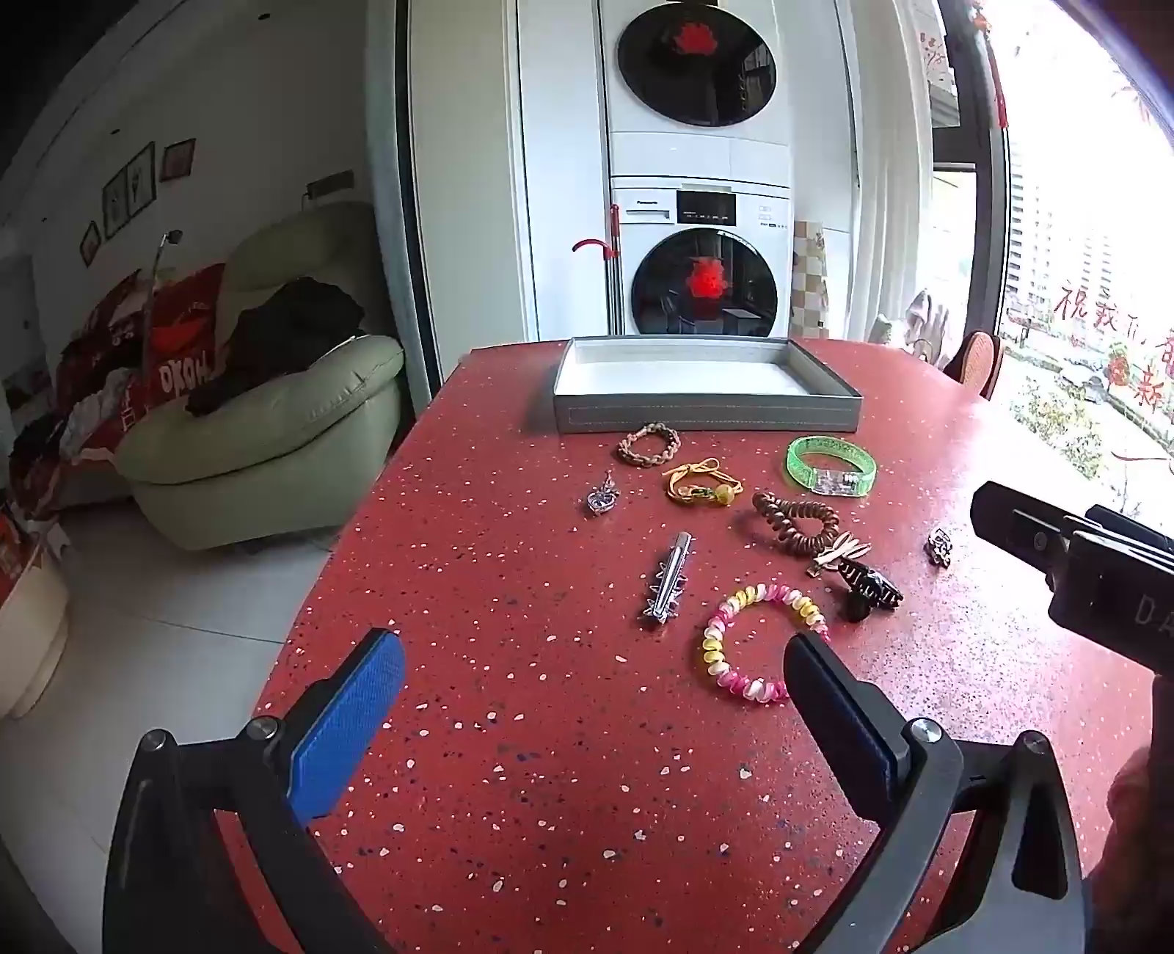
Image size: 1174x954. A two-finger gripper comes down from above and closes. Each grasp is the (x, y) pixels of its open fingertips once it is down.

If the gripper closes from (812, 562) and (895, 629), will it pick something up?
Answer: No

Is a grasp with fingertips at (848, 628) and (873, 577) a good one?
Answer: Yes

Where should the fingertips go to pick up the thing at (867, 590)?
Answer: [[835, 595], [911, 613]]

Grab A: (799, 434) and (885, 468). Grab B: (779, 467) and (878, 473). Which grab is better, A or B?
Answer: B

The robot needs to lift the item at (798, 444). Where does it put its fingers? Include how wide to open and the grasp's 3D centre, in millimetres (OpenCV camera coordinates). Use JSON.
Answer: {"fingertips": [[778, 455], [881, 483]], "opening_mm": 90, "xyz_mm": [189, -26, 324]}

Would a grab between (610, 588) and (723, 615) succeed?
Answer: No

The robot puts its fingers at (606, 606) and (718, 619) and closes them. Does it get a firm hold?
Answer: No

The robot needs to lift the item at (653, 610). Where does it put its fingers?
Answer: [[654, 552], [700, 561]]

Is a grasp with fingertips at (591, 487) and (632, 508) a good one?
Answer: Yes

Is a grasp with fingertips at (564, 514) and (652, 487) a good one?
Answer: No

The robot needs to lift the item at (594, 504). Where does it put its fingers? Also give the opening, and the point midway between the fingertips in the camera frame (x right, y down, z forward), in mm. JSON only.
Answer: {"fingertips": [[583, 492], [627, 511]], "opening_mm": 39, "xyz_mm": [9, 0, 307]}

